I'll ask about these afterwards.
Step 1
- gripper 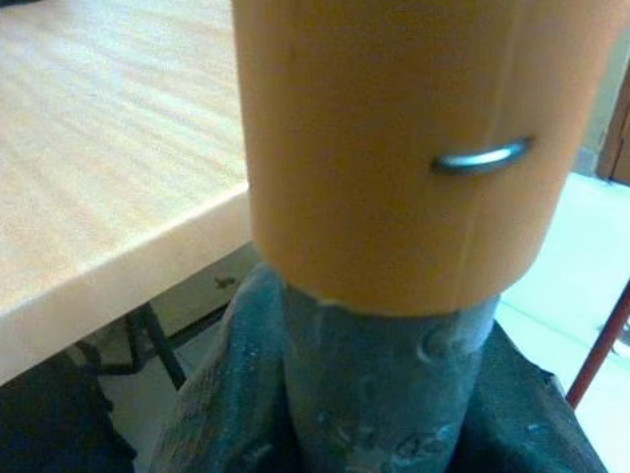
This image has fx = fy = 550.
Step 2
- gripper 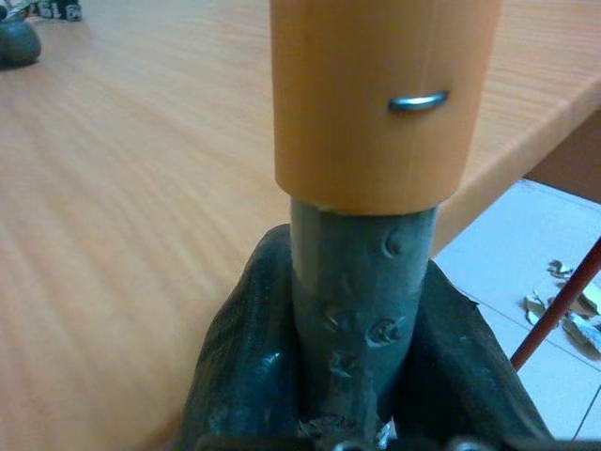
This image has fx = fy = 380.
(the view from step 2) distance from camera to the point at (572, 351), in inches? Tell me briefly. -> About 32.3 inches.
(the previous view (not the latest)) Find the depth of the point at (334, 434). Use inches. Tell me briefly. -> Roughly 2.4 inches from the viewpoint.
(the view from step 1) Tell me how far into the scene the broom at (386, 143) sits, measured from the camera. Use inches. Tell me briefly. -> It's about 2.0 inches away.
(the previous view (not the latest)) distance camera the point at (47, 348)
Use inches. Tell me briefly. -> 6.0 inches or so.
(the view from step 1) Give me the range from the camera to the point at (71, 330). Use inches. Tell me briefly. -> About 6.1 inches.
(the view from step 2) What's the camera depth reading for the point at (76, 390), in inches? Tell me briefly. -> Estimated at 3.7 inches.
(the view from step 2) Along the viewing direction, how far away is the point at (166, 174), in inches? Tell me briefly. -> Estimated at 6.7 inches.
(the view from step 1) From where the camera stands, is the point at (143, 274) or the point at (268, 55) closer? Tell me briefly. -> The point at (268, 55) is the nearer one.
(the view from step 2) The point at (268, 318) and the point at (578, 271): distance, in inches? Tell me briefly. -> roughly 21.9 inches
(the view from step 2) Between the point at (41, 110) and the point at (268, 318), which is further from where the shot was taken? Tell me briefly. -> That's the point at (41, 110).
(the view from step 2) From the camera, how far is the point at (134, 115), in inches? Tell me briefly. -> About 8.9 inches.
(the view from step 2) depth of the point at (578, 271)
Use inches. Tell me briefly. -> That's 19.2 inches.
